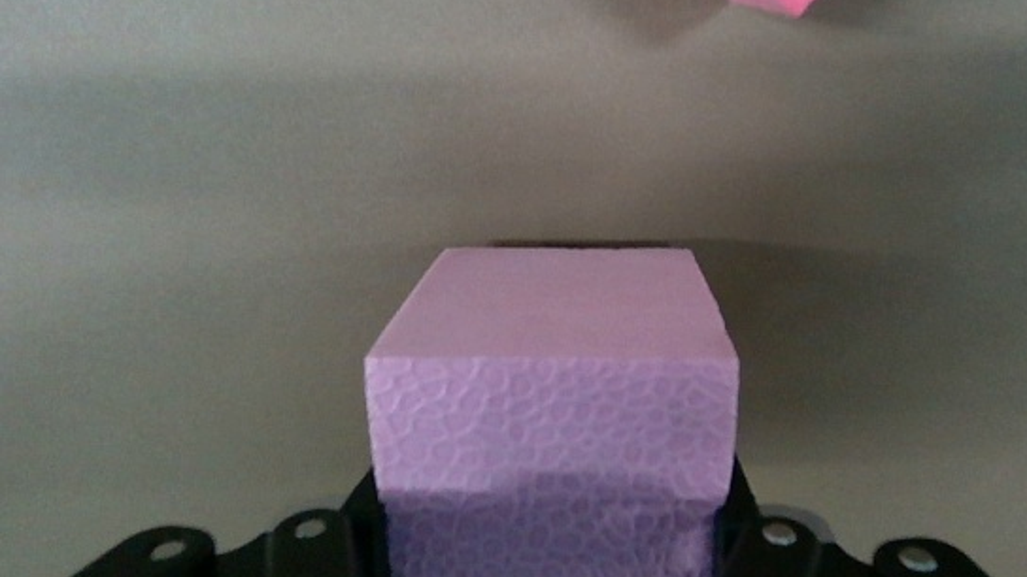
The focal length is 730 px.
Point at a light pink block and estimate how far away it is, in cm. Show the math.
Position in the image: (552, 389)
Endpoints: (372, 450), (733, 450)
Span in pixels = 733 − 372 = 361 px
Actual span ≈ 5.8 cm
Depth = focal length × actual span / span in pixels = 730 × 5.8 / 361 = 11.7 cm
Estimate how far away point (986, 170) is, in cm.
18.3
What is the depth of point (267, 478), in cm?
20.4
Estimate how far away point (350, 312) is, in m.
0.19
